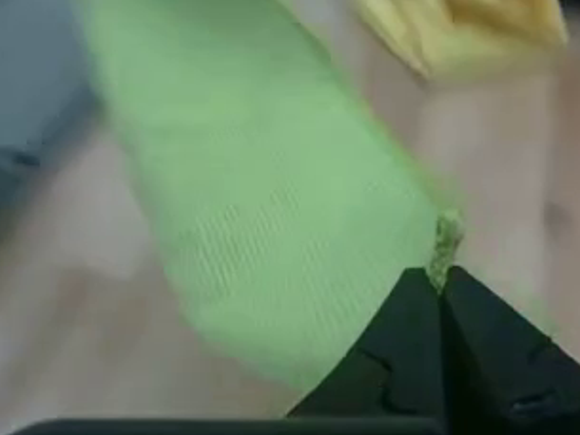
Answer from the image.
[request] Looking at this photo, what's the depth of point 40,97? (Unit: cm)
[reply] The depth is 48.8cm.
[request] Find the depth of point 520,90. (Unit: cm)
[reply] 46.4cm from the camera.
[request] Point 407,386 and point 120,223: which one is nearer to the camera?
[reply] Point 407,386 is the nearer one.
